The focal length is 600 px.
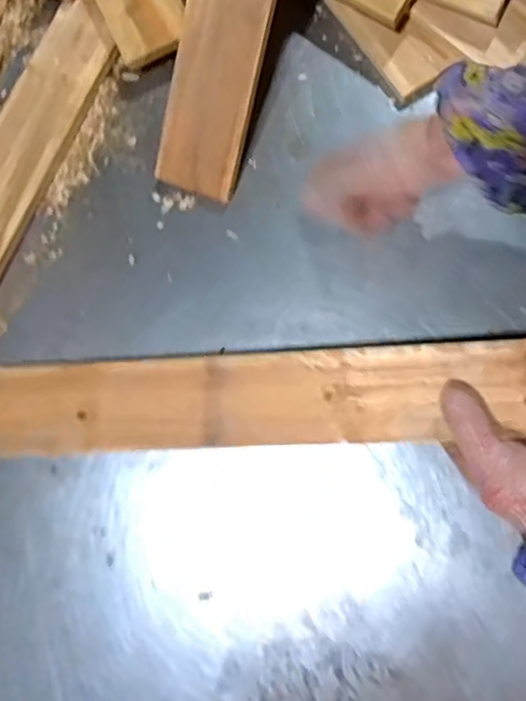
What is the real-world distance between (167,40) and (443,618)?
59.5 cm

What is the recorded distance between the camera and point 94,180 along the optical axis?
62.2cm

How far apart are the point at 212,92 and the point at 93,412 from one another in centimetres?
30.8

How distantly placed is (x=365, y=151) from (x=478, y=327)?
213 millimetres

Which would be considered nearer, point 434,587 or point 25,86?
point 434,587

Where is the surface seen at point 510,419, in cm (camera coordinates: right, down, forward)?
(20.3, 5.5, 48.2)

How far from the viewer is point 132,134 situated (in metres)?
0.61

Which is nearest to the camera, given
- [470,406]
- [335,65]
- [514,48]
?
[470,406]

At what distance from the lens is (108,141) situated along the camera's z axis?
2.033ft

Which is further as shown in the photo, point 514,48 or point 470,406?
point 514,48

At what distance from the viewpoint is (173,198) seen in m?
0.60

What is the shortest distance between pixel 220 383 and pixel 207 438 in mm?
46

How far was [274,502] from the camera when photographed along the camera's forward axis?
0.57 metres

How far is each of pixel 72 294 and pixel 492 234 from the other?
0.41m

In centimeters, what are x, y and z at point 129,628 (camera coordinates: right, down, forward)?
(-10.6, 22.7, 58.3)

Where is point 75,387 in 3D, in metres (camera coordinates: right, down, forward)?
(-0.164, 0.027, 0.586)

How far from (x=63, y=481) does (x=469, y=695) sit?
390 mm

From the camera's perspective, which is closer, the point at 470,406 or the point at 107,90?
the point at 470,406

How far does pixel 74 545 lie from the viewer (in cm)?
59.9

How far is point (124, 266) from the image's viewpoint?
0.61 metres

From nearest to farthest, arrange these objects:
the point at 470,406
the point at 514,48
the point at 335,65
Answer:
the point at 470,406
the point at 514,48
the point at 335,65

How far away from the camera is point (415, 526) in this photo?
1.764ft

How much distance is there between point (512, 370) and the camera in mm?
482
